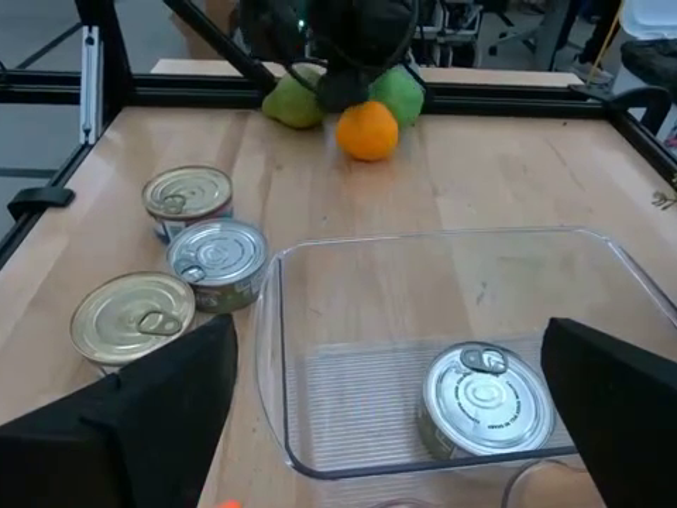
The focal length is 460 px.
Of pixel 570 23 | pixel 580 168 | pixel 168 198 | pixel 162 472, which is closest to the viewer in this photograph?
pixel 162 472

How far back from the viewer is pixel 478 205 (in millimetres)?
502

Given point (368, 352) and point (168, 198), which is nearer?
point (368, 352)

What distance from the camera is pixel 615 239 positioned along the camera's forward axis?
0.47 meters

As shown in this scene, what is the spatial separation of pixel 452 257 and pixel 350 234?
102 millimetres

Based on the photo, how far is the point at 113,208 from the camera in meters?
0.48

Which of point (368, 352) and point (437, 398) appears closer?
point (437, 398)

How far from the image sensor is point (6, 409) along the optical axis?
311 millimetres

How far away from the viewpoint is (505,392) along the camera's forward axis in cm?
29.1

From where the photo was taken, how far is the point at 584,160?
580 mm

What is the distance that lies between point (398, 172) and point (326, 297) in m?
0.22

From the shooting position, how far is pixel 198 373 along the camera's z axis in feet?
0.27

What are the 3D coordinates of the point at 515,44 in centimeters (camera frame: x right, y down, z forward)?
(107.5, -127.2, 274.3)

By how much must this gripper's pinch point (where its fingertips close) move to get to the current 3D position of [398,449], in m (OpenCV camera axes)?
(0.028, 0.110, 0.189)

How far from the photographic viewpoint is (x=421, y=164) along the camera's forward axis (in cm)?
56.1

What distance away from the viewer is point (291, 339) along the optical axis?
14.30 inches

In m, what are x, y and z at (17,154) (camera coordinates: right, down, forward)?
(-1.480, -0.459, 2.101)

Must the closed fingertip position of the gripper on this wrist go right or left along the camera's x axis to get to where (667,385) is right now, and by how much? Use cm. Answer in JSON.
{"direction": "right", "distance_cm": 3.9}

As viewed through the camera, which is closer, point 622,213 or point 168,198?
point 168,198

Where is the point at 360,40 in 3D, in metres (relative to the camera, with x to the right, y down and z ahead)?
(0.023, -0.223, 0.474)

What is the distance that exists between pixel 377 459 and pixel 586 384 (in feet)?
0.77

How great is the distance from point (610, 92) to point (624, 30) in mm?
1546

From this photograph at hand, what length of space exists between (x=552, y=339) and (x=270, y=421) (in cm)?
25.1

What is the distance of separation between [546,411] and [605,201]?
1.094 ft

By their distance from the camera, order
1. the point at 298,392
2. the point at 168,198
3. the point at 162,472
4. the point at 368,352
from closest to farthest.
the point at 162,472, the point at 298,392, the point at 368,352, the point at 168,198

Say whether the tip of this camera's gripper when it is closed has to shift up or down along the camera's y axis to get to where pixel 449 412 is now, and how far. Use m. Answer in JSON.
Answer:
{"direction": "down", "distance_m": 0.080}

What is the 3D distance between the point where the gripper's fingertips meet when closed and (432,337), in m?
0.27
